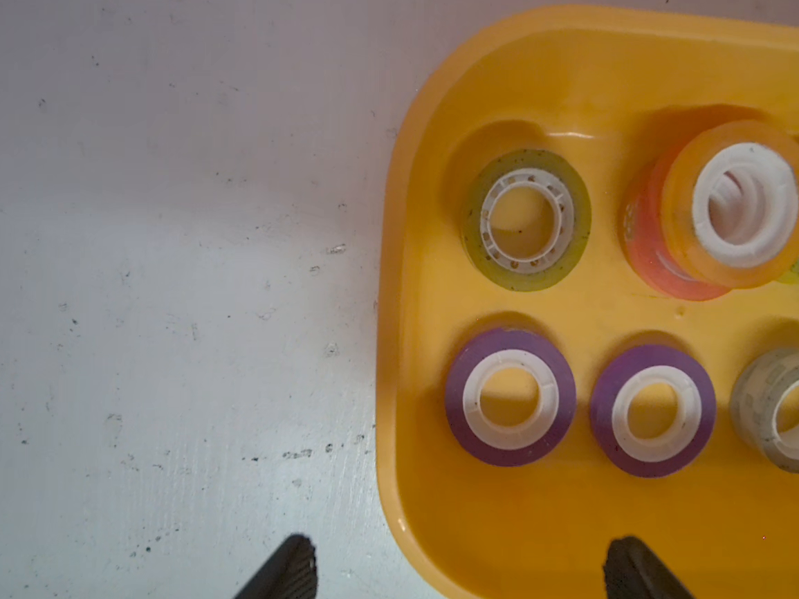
Given the gripper's current pointing direction, how far ahead of the fingertips is the slim purple roll @ column 495, row 340?
Around 98 mm forward.
Which way, and how far, should the hand shift sideways to be centered on the slim purple roll @ column 495, row 340?
Roughly 16 mm to the right.
